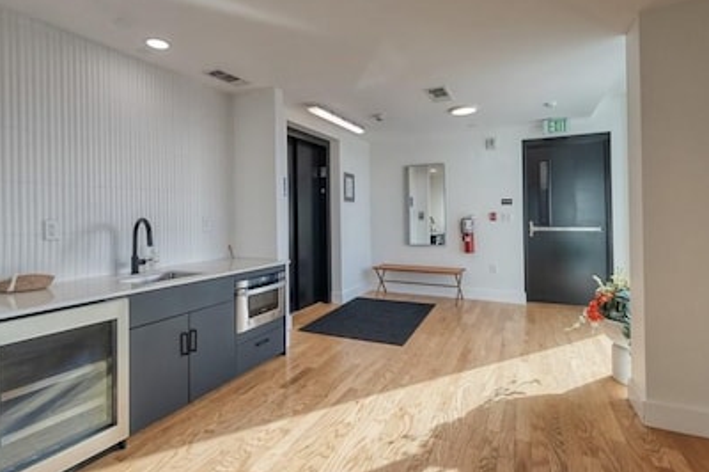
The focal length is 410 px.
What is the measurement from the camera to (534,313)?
506 centimetres

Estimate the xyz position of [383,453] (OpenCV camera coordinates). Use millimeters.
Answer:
(134, 1087, 2146)

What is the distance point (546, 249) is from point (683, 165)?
3293 mm

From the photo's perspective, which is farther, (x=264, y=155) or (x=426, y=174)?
(x=426, y=174)

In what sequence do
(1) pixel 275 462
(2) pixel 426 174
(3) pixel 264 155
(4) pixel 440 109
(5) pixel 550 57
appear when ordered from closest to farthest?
(1) pixel 275 462
(5) pixel 550 57
(3) pixel 264 155
(4) pixel 440 109
(2) pixel 426 174

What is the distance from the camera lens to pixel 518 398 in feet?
9.21

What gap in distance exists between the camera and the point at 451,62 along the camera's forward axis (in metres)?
3.05

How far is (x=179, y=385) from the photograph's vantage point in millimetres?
2459

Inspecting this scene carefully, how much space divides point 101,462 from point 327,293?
12.0 feet

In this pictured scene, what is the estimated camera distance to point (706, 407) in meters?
2.37

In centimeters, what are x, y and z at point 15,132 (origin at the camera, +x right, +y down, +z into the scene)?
(-192, -59, 213)

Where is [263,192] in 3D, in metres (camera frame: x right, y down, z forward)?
(-0.86, -0.41, 3.66)

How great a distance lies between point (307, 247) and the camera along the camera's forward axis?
205 inches

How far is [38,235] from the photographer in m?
2.26

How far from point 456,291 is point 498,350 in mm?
2183

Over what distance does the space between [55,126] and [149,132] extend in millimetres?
683

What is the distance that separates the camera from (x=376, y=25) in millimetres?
2371

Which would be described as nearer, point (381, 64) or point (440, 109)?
point (381, 64)

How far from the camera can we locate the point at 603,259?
5232 mm

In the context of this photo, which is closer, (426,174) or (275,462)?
(275,462)

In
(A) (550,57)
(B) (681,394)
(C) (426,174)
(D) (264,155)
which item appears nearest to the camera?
(B) (681,394)

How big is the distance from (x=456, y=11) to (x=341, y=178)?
3.29 meters

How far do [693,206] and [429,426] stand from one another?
1873 millimetres
